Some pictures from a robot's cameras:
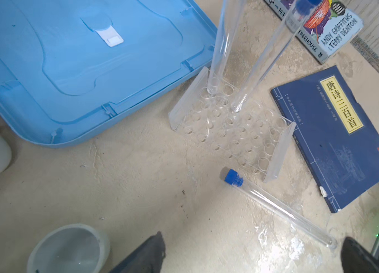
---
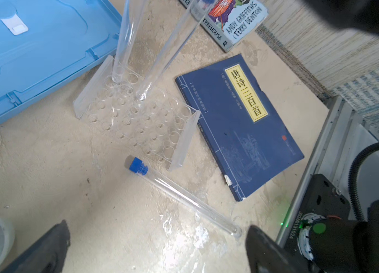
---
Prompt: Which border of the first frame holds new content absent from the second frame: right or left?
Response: left

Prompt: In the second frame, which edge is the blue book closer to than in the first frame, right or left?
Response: left

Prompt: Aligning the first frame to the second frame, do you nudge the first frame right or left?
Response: left

